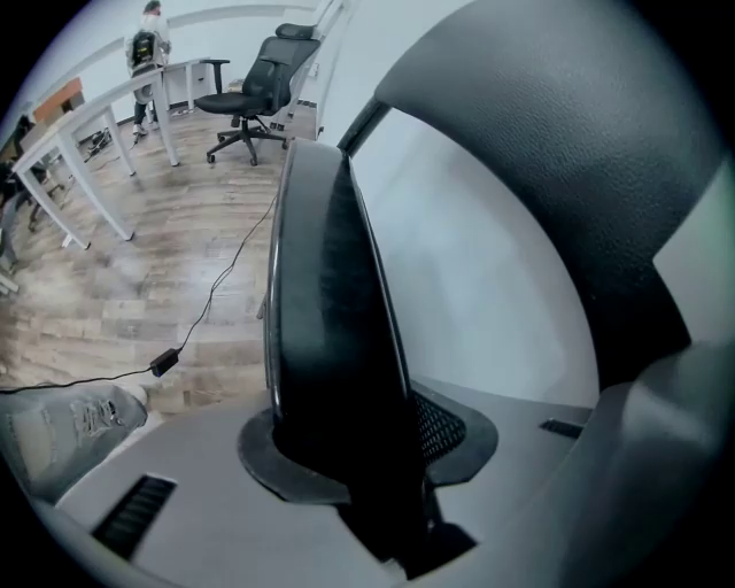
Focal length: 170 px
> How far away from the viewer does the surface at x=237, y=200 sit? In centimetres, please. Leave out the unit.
83.5
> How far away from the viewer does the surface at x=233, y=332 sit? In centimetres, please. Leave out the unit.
62.5
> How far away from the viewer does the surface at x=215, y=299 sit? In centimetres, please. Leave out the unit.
63.8
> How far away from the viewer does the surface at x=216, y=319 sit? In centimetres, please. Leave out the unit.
61.3
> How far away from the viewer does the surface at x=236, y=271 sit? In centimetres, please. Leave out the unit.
71.3
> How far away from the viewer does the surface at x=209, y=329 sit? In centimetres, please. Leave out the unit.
59.0
